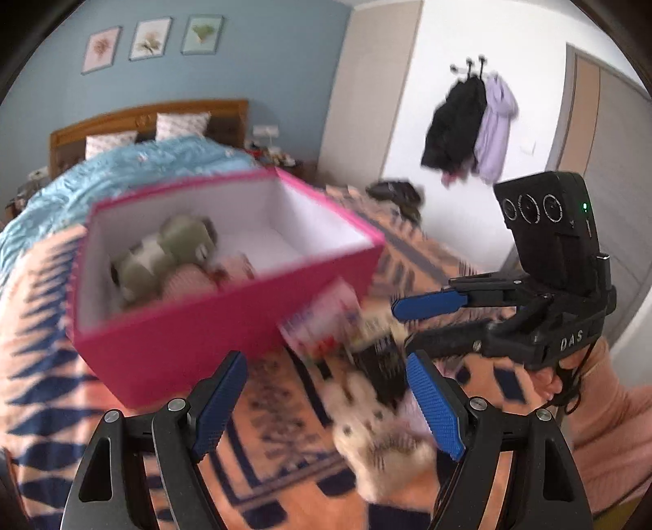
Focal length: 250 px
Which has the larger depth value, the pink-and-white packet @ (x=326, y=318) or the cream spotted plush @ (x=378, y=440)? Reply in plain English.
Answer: The pink-and-white packet is the more distant one.
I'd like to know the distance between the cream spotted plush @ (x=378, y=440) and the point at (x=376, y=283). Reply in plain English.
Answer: That's roughly 240mm.
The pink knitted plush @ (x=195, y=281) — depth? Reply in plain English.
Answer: Roughly 211mm.
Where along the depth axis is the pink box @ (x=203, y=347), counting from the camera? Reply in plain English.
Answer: Approximately 161mm.
